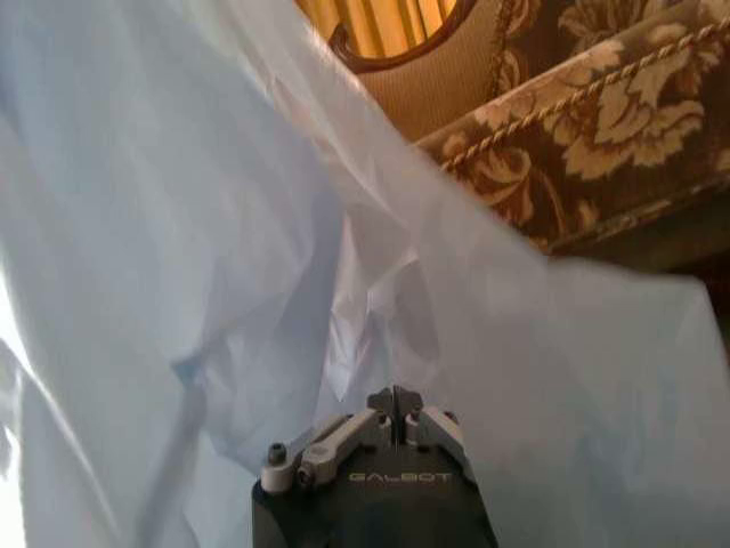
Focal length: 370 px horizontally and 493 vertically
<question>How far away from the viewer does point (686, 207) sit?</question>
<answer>556 millimeters</answer>
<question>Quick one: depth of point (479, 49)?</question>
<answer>1359 millimeters</answer>
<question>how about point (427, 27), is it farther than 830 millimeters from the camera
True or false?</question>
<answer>true</answer>
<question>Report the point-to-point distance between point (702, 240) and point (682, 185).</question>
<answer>140 millimeters</answer>
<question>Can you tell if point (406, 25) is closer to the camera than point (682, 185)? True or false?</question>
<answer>false</answer>
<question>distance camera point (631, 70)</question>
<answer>557 millimeters</answer>
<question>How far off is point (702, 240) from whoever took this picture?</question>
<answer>625 millimeters</answer>
